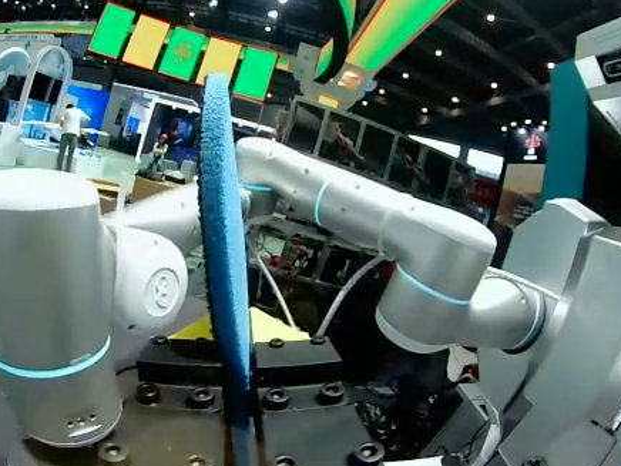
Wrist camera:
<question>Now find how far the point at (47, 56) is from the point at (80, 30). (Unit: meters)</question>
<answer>2.33</answer>
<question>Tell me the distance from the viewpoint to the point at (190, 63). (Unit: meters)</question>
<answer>5.93</answer>
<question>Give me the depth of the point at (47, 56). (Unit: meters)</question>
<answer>3.37</answer>
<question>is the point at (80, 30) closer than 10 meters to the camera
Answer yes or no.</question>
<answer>Yes.</answer>
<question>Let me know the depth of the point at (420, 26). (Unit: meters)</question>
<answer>4.42</answer>
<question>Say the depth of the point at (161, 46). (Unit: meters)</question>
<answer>5.52</answer>
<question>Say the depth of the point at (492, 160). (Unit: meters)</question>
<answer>6.39</answer>
